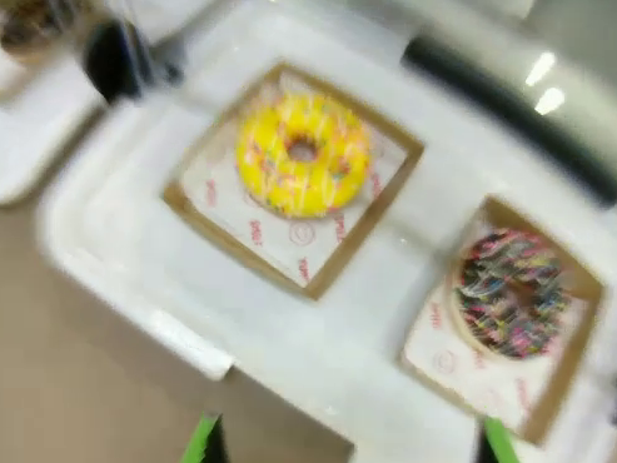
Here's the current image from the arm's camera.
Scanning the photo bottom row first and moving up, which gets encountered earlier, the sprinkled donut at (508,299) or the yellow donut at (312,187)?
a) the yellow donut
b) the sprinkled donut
b
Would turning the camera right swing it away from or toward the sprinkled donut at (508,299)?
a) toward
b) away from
a
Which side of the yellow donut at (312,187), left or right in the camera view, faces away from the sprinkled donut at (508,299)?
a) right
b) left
b
